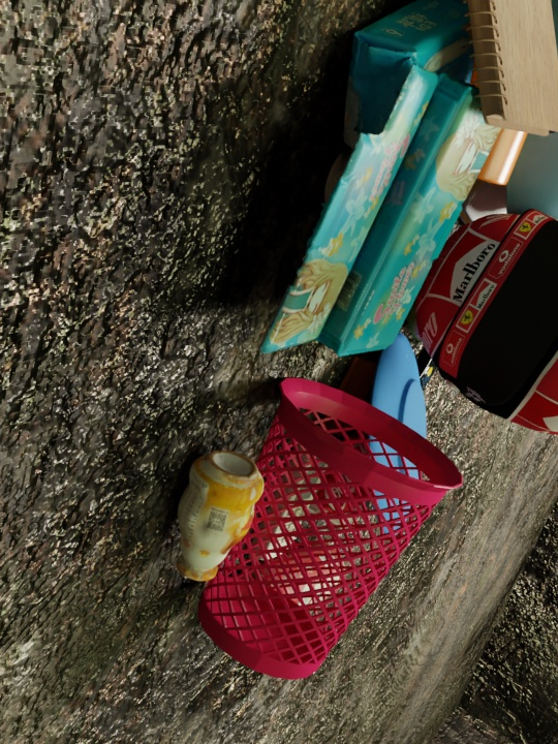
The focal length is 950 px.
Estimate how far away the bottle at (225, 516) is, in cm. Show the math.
Opposite edges: (235, 452), (193, 580)
Actual size: about 11.3 cm
Size in the image = sqrt((235 - 193)^2 + (580 - 452)^2) = 135 px
Distance from the camera = focal length * actual size / size in the image = 950 * 11.3 / 135 = 79.5 cm
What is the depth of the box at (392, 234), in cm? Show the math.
Opposite edges: (476, 89), (342, 356)
Actual size: about 22.4 cm
Size in the image = sqrt((476 - 342)^2 + (356 - 89)^2) = 299 px
Distance from the camera = focal length * actual size / size in the image = 950 * 22.4 / 299 = 71.2 cm
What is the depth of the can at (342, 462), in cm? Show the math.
Opposite edges: (306, 434), (377, 506)
Actual size: about 11.2 cm
Size in the image = sqrt((377 - 306)^2 + (506 - 434)^2) = 101 px
Distance from the camera = focal length * actual size / size in the image = 950 * 11.2 / 101 = 105.3 cm
